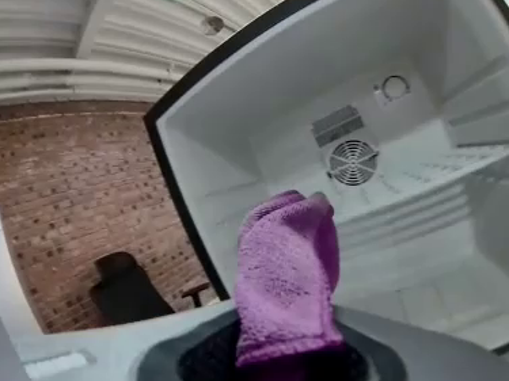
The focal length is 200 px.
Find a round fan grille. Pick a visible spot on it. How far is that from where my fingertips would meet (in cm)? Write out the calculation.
Where the fingertips would meet: pixel (261, 295), depth ≈ 10.7 cm
Round fan grille: pixel (352, 166), depth ≈ 32.1 cm
Forward = object depth - fingertip depth = 32.1 - 10.7 = 21.4 cm
Right of the fingertips ≈ 13.4 cm
Down from the fingertips ≈ -10.8 cm
Total distance = sqrt(forward^2 + right^2 + down^2) = sqrt(21.4^2 + 13.4^2 + (-10.8)^2) = 27.5 cm
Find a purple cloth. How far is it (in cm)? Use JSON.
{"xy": [284, 320], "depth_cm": 7.3}
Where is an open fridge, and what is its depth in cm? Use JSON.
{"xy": [284, 149], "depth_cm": 38.2}
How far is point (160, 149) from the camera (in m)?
0.225
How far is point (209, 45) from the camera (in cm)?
186.0
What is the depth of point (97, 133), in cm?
134.0
